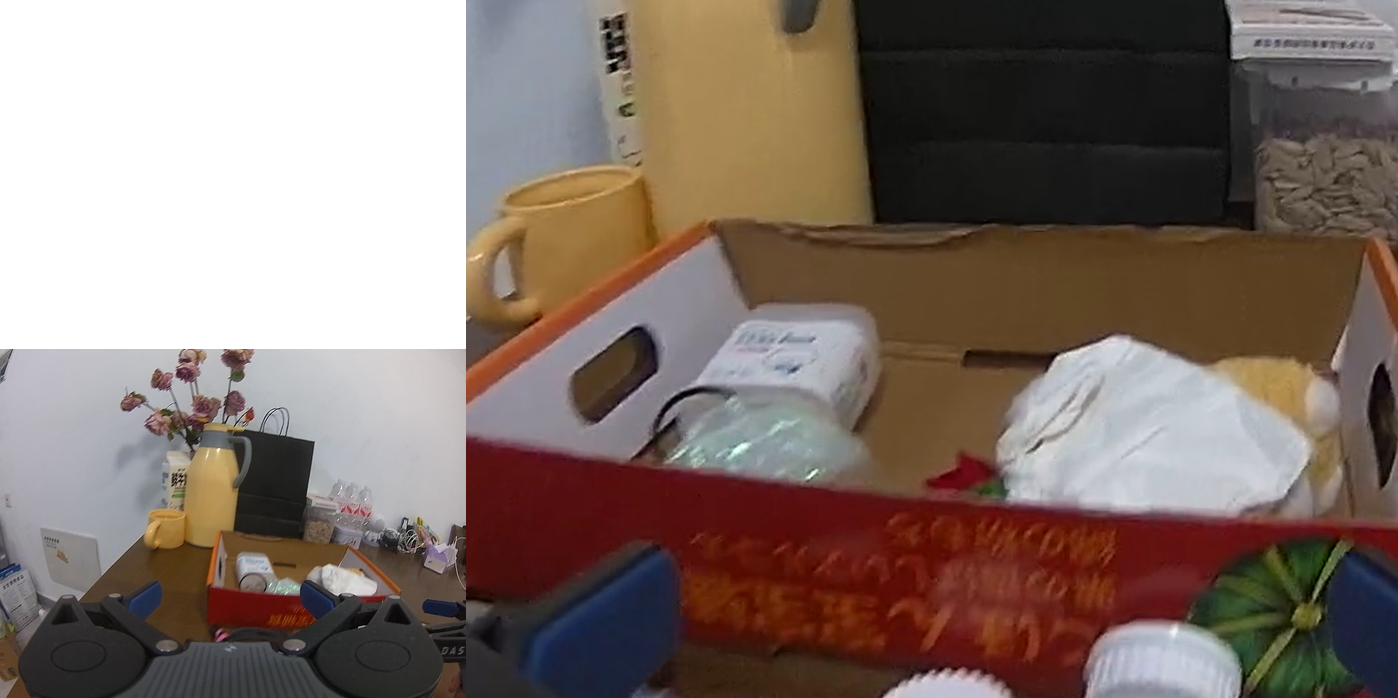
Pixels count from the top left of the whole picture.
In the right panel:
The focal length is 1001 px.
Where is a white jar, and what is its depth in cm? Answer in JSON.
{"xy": [798, 358], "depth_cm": 39.9}
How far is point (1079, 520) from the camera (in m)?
0.241
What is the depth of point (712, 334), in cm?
47.9
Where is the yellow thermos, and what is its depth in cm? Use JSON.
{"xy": [750, 35], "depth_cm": 52.8}
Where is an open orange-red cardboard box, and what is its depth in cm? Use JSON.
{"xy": [950, 572], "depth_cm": 25.7}
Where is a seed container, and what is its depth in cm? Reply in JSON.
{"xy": [1327, 141], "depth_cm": 59.2}
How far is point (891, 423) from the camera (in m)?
0.438
